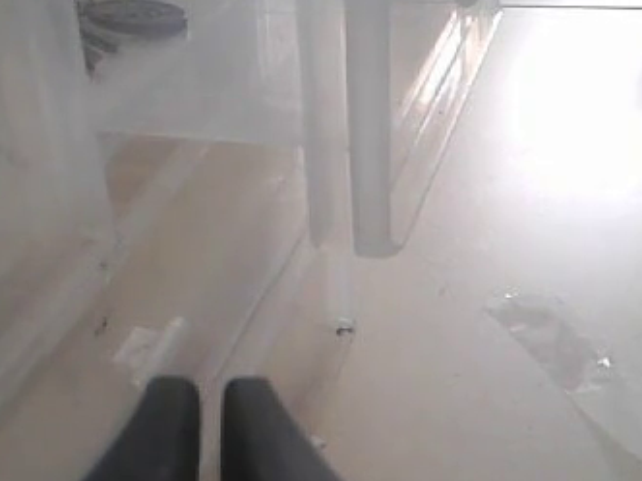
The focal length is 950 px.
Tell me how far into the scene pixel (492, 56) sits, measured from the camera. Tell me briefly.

Pixel (492, 56) is at a depth of 652 millimeters.

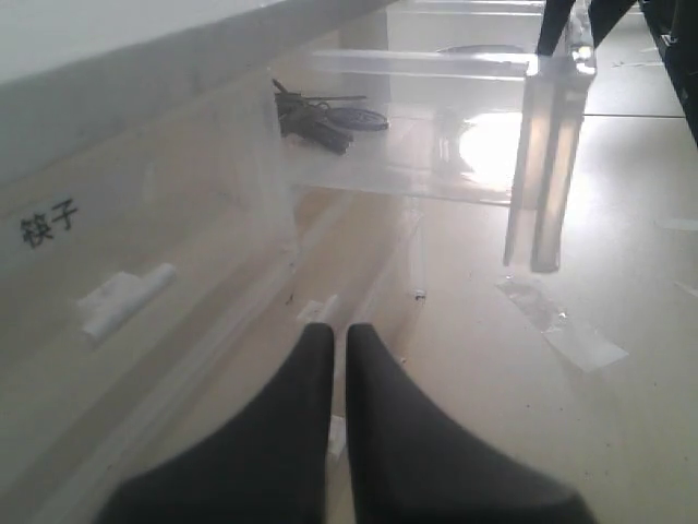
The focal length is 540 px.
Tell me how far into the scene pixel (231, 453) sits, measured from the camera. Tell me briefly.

Pixel (231, 453) is at a depth of 65 millimeters.

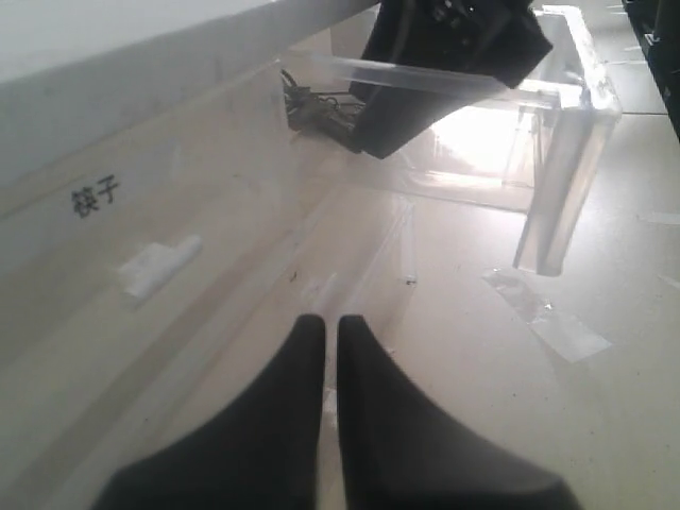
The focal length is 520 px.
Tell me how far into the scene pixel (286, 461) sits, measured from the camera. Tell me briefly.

Pixel (286, 461) is at a depth of 61 millimeters.

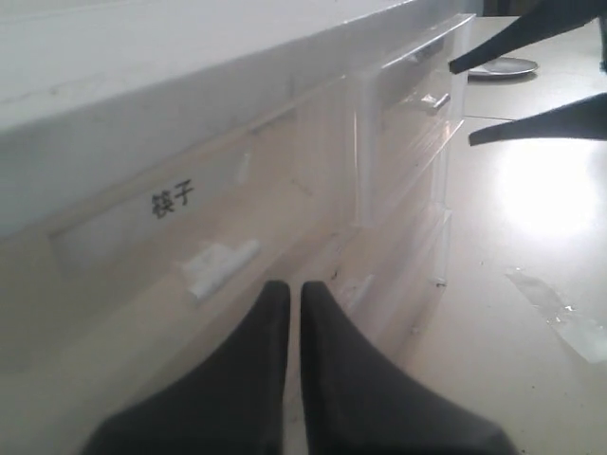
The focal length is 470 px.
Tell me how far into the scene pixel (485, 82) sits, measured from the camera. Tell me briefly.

Pixel (485, 82) is at a depth of 906 millimeters.

